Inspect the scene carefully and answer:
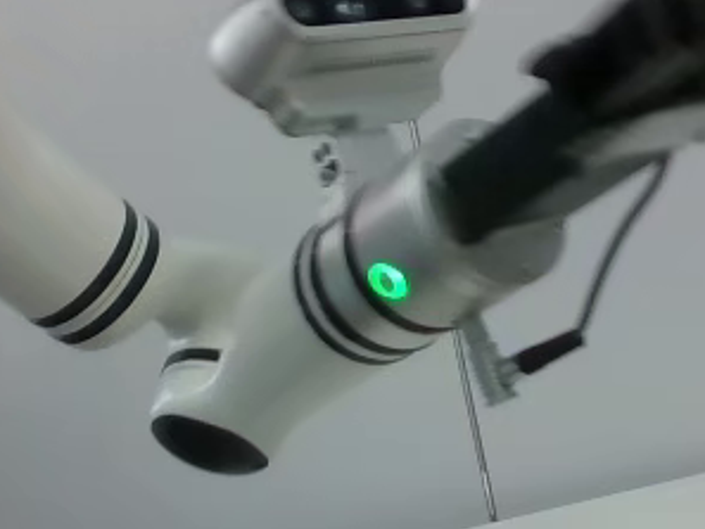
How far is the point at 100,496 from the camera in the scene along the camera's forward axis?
88.2 centimetres

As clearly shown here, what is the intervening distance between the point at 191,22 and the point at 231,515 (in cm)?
29.9

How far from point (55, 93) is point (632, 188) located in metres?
0.347

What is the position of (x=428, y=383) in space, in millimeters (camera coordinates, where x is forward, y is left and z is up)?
(884, -47, -73)

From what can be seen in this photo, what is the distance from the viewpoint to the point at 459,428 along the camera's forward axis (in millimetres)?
890

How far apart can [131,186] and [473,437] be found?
0.848 feet

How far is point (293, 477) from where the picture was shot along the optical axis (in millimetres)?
887

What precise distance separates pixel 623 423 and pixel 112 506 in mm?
322

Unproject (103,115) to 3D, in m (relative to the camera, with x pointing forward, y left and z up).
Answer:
(0.850, 0.144, 0.086)

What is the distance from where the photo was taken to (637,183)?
0.879 metres

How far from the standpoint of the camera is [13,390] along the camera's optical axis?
2.859 ft

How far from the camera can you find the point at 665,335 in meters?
0.891

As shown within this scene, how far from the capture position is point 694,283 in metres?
0.888

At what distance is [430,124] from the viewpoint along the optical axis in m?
0.858

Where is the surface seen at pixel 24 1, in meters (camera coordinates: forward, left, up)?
(0.839, 0.185, 0.148)

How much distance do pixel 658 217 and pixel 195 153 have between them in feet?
0.930

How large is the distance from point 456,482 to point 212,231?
0.219 m

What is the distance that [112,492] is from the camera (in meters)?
0.882
